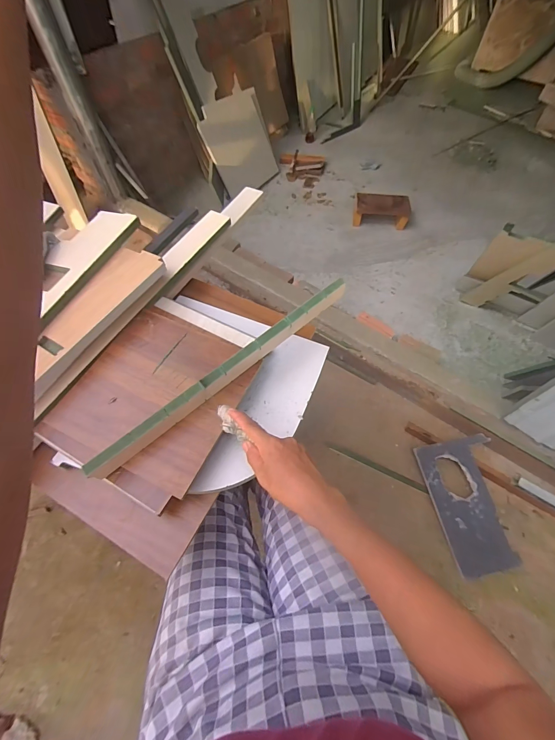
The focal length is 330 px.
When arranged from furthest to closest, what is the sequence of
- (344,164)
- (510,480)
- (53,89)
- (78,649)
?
(344,164)
(53,89)
(510,480)
(78,649)

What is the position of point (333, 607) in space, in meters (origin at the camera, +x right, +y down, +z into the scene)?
(0.072, 0.304, 0.421)

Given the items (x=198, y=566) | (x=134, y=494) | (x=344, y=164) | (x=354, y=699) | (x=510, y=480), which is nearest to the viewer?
(x=354, y=699)

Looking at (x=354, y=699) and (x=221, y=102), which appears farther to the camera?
(x=221, y=102)

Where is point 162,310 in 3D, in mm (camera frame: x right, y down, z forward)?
(-205, -106, 588)

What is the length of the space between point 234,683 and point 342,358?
1.051 m

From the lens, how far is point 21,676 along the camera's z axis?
2.683ft

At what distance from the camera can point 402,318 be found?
1.602 metres

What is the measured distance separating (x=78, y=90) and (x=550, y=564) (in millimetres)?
2369

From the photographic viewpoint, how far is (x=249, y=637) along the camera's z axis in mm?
401

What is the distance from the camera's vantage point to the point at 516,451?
3.656ft

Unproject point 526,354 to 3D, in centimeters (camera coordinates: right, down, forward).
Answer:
(113.2, -7.0, 149.9)

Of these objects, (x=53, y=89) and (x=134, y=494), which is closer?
(x=134, y=494)

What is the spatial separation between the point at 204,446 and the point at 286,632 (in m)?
0.248

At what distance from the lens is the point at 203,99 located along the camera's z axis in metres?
1.800

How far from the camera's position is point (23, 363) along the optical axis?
10.2 centimetres

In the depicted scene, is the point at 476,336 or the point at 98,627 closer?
the point at 98,627

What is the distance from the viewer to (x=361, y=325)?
138.0cm

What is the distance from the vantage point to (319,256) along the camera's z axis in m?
1.878

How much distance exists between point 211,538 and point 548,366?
4.059 feet

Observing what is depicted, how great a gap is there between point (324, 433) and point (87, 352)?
81.5cm

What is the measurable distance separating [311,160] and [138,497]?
250.3 centimetres

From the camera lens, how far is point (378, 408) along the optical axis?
1.170 meters
